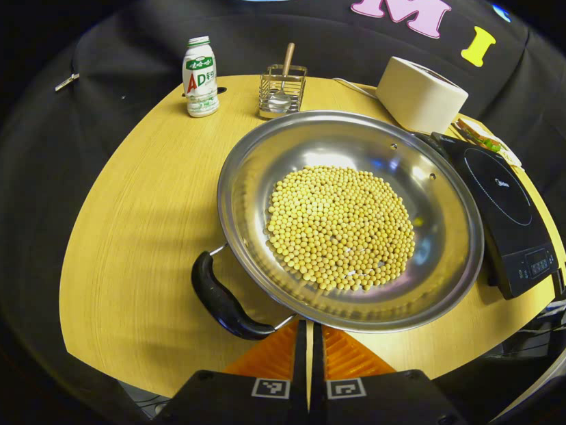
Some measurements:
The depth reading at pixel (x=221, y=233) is 23.5cm.
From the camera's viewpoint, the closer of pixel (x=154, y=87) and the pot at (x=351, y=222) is the pot at (x=351, y=222).
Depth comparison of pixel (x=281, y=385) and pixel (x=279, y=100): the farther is pixel (x=279, y=100).
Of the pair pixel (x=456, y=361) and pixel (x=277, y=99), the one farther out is pixel (x=277, y=99).
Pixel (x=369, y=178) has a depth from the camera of 26.3cm.
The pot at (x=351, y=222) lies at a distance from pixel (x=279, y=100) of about 28.4cm.
